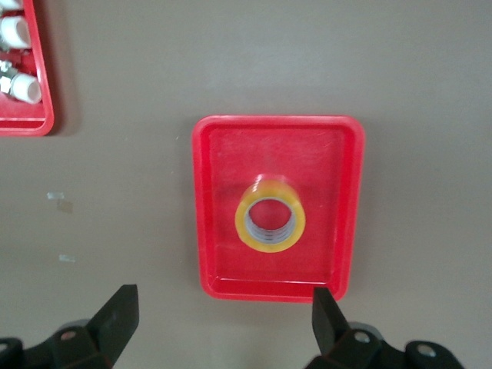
Along the gripper's pointing direction, the tape at pixel (264,240) lies ahead of the fingertips by 32.6 centimeters.
Taken left-right from the claw, the tape at pixel (264,240) is located 4.0 centimeters to the right.
